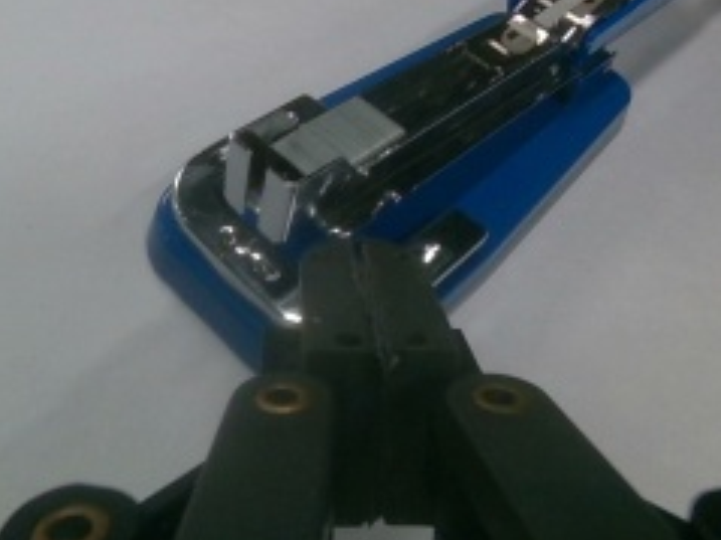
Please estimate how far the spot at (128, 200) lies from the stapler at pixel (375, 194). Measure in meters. 0.06 meters
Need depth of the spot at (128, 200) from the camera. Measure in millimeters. 142 millimeters
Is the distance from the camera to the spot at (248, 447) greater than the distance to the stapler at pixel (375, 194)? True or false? False
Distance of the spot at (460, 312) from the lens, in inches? 6 inches
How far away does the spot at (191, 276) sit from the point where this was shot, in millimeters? 124 millimeters
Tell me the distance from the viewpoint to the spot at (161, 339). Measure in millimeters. 125 millimeters
